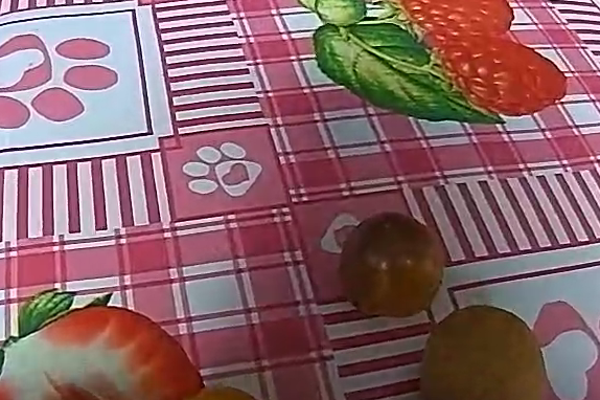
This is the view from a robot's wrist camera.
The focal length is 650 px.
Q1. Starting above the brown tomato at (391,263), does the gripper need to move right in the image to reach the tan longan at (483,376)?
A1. yes

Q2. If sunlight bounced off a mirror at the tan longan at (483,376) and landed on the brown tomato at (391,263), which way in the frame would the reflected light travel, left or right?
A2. left

